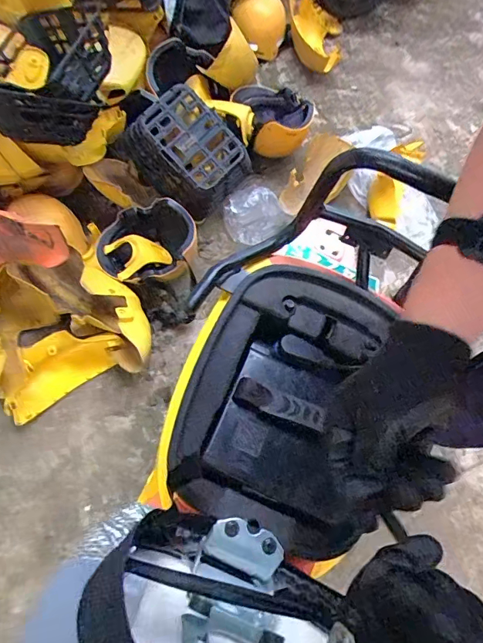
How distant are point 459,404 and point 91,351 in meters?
0.923

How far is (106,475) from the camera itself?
1.048m

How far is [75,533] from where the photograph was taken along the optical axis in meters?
0.993

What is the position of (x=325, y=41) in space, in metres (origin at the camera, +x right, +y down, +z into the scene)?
(0.326, -1.091, 1.676)

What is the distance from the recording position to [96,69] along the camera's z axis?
3.413 feet

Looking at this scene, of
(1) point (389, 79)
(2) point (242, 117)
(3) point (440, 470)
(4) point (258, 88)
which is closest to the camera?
(3) point (440, 470)

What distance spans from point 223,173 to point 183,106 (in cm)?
20.4

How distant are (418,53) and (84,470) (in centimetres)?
189.4

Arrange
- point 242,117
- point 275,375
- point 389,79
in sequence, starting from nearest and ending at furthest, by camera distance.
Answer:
point 275,375
point 242,117
point 389,79

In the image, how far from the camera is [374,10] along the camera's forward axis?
1.743 meters

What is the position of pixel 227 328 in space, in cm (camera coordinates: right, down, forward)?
(-1.7, 0.9, 50.3)

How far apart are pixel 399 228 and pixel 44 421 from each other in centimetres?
114.4

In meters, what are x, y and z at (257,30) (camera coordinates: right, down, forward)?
(0.061, -1.115, 1.649)

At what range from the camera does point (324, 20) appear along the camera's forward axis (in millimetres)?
1686

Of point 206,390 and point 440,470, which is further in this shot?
point 206,390

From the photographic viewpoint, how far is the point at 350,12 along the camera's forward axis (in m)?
1.725

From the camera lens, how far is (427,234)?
4.463 feet

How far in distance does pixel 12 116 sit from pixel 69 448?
78.4 centimetres

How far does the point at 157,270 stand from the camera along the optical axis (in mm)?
1116

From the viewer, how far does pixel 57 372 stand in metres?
1.123

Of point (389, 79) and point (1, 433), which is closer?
point (1, 433)

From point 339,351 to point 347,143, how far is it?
1.152 metres
